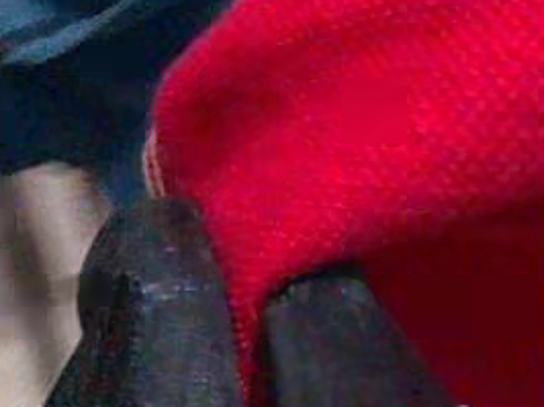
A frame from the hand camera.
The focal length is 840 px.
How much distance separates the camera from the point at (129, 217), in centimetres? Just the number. 7.7
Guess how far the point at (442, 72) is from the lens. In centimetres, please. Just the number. 6.9
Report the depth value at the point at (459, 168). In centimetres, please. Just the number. 6.9
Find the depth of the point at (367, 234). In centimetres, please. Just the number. 7.1
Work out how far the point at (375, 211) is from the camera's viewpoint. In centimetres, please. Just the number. 7.0
